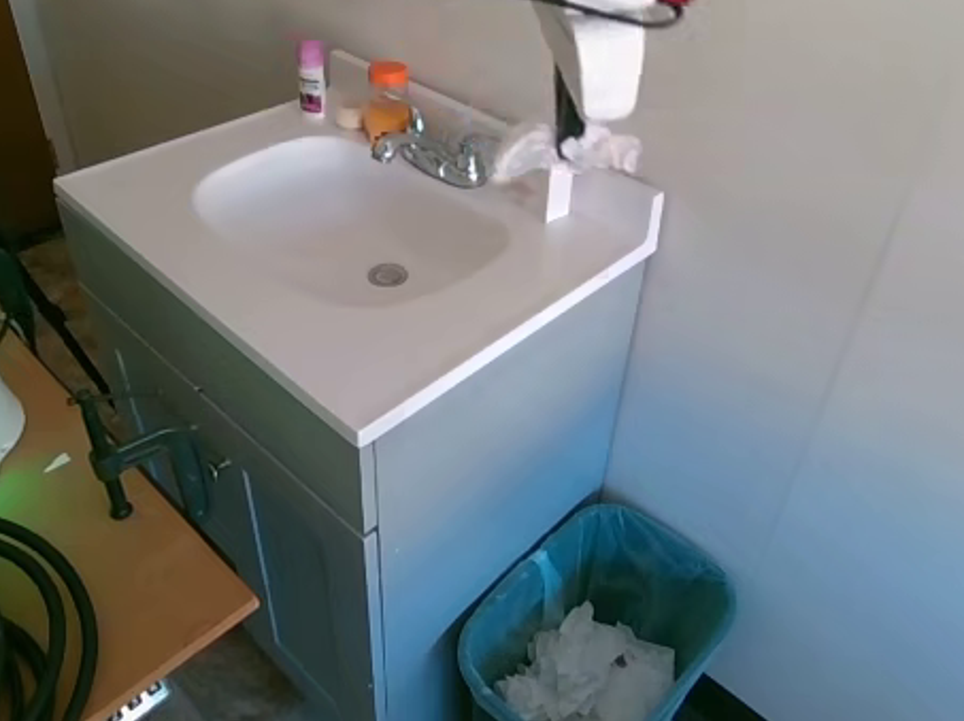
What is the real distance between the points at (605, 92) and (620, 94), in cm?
1.1
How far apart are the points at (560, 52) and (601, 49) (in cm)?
8.0
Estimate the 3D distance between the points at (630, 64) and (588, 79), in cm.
3.0
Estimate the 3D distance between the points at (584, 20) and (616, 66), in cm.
3.8
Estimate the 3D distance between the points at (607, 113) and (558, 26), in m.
0.09
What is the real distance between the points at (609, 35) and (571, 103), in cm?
12.2
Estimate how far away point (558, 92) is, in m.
0.69
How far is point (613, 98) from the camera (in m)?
0.58
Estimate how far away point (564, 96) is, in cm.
66.8
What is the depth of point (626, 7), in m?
0.55
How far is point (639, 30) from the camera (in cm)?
55.4
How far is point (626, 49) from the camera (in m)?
0.56
